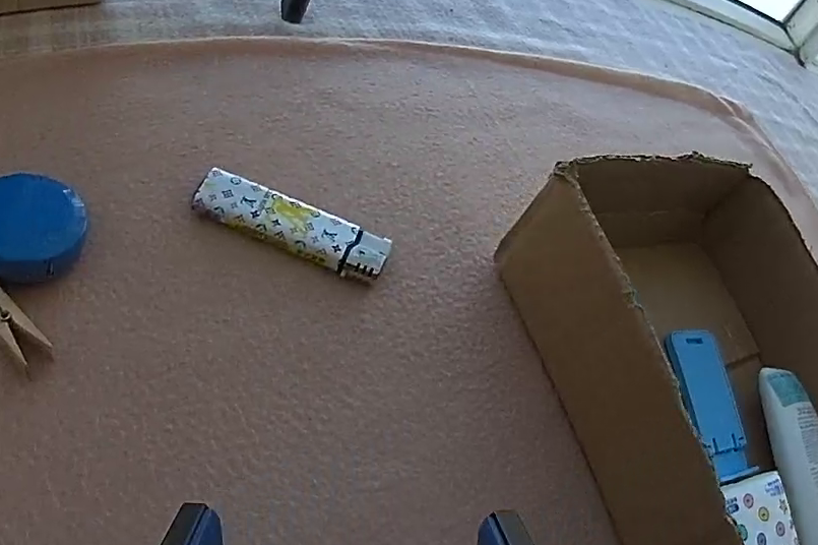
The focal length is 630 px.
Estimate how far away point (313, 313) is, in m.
0.24
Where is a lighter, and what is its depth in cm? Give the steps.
Location: (292, 224)
Opposite edges: (199, 185), (385, 266)
Size in pixels = √((385 - 199)² + (266 - 185)²) = 203 px
Actual size ≈ 8.3 cm
Distance = focal length × actual size / size in pixels = 630 × 8.3 / 203 = 25.8 cm
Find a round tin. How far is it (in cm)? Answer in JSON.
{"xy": [24, 227], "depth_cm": 20.6}
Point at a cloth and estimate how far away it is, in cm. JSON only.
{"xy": [327, 374], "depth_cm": 23.3}
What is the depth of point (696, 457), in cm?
18.6
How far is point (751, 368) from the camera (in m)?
0.30
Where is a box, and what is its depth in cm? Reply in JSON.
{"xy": [591, 313], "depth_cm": 22.5}
